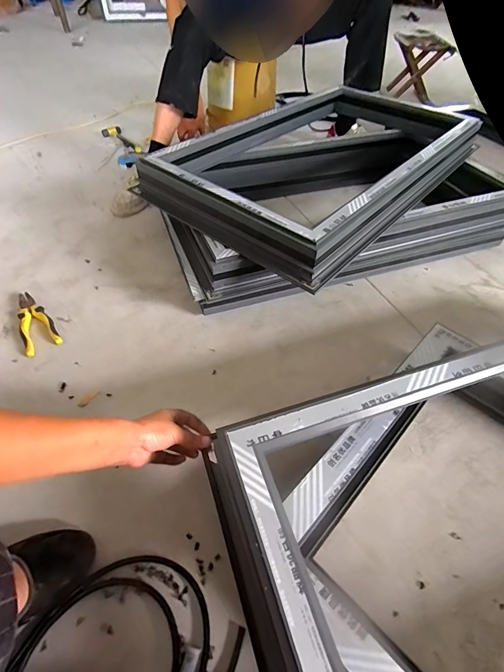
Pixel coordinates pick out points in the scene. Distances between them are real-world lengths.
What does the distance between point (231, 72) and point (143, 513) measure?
1.421 metres

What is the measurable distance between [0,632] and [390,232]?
849mm

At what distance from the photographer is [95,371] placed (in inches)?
26.94

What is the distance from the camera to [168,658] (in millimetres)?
417

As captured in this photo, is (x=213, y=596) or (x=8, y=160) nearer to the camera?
(x=213, y=596)

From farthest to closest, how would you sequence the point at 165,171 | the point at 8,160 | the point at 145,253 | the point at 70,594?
the point at 8,160
the point at 145,253
the point at 165,171
the point at 70,594

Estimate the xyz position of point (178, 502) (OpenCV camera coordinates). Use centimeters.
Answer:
(-11.4, 25.7, 53.2)

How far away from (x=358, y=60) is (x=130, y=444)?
4.550 ft

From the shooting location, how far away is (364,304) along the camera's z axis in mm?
832

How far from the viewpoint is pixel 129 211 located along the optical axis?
105.9 centimetres

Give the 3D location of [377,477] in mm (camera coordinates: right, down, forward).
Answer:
(204, 232, 562)

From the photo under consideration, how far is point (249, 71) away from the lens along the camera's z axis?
126.3 centimetres

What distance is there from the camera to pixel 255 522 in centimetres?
37.6

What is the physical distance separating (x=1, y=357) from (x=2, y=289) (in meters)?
0.223

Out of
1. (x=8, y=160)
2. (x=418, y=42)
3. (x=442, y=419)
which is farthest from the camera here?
(x=418, y=42)

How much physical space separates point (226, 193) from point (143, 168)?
0.752 feet

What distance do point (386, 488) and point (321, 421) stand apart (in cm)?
20.8

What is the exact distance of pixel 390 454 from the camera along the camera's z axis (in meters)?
0.584

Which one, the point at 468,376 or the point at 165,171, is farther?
the point at 165,171

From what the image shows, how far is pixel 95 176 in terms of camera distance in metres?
1.171

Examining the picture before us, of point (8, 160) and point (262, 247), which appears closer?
point (262, 247)

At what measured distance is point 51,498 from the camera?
0.535m

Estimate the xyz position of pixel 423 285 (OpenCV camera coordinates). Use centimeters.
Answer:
(43.7, -13.0, 87.9)
